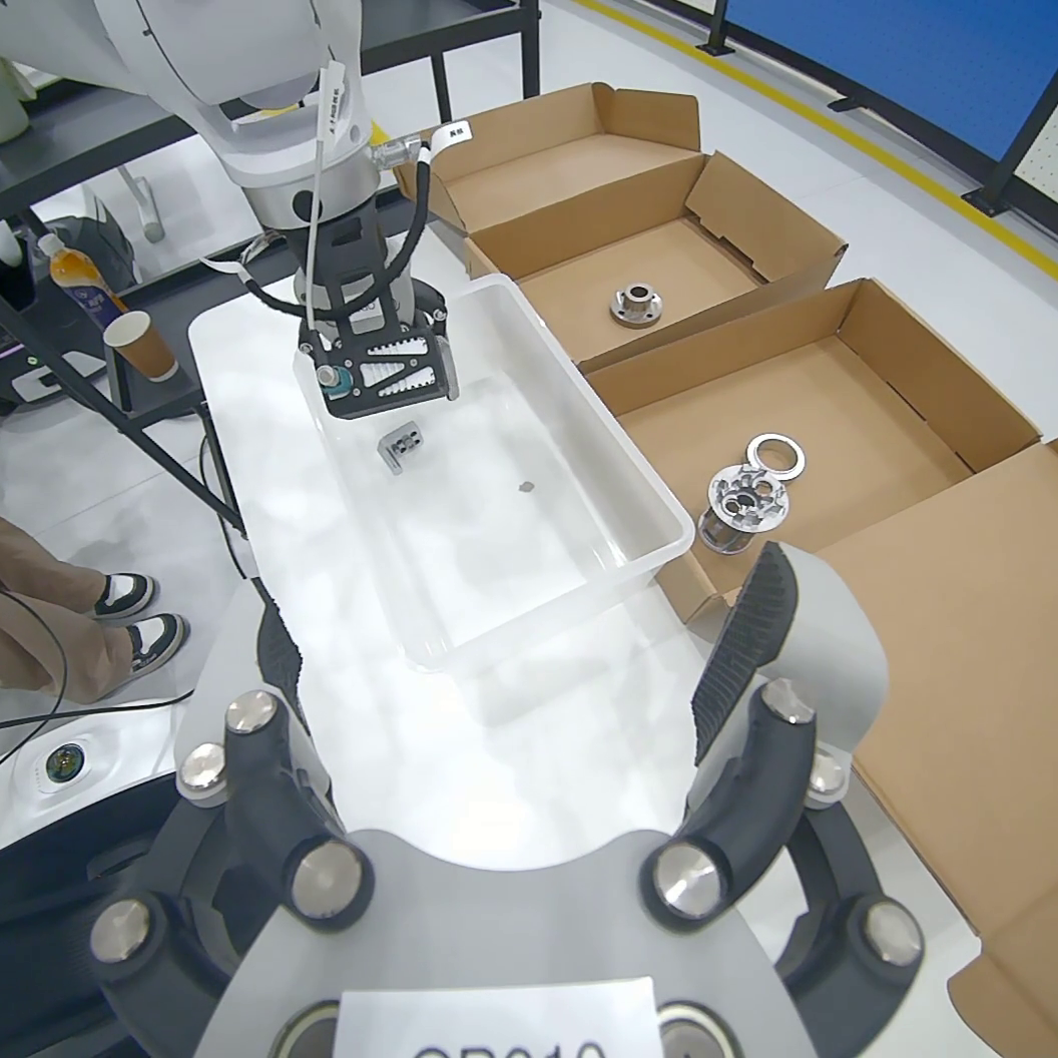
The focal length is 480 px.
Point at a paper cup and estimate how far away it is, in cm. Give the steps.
Pixel: (140, 345)
Endpoints: (117, 319), (172, 374)
Size in the image = √((172 − 117)² + (374 − 319)²) = 78 px
True size ≈ 14.6 cm
Depth = focal length × true size ÷ size in the image = 480 × 14.6 ÷ 78 = 89.8 cm
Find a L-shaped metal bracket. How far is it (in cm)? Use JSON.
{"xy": [403, 445], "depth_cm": 44.6}
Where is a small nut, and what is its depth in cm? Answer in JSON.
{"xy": [524, 486], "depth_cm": 42.5}
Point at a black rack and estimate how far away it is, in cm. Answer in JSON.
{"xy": [55, 142], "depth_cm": 52.9}
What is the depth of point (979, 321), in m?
1.306
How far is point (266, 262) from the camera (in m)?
1.093
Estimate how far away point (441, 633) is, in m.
0.371
